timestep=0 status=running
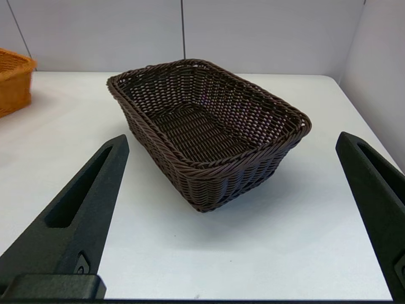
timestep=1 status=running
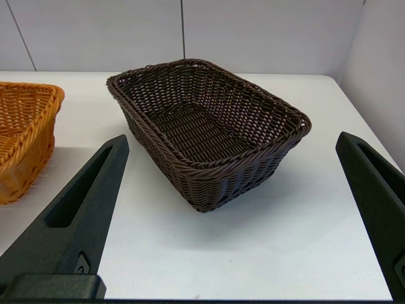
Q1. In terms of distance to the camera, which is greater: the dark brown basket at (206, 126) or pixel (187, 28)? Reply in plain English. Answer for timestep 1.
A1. Probably pixel (187, 28).

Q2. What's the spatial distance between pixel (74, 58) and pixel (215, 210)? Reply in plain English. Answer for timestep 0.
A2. Estimated: 22.6 in.

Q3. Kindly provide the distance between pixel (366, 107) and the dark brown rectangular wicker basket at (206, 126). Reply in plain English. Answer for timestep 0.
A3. It's about 13.7 in.

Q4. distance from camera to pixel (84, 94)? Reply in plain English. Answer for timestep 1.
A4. Depth: 23.8 in.

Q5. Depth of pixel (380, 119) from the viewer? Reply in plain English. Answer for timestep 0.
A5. Roughly 20.1 in.

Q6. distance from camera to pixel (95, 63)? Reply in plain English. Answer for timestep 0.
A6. Somewhere near 27.4 in.

